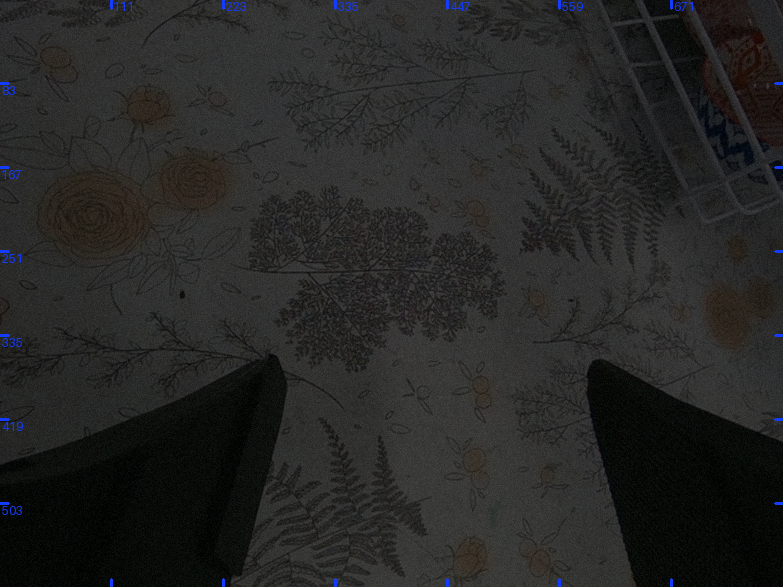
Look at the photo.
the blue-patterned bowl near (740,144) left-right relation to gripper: right
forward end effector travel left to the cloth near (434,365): 6 cm
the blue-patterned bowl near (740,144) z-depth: 31 cm
